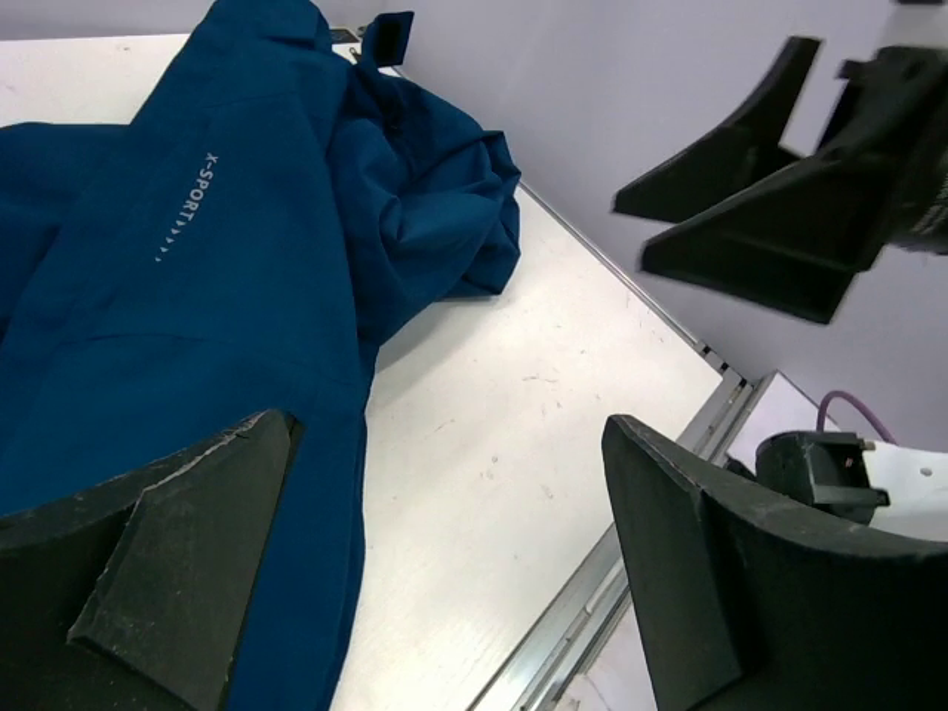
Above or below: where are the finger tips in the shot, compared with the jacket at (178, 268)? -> Below
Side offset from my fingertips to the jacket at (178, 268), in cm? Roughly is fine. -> Left 17 cm
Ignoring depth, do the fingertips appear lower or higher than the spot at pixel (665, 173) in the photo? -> Lower
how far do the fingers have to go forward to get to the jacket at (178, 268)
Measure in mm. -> About 190 mm
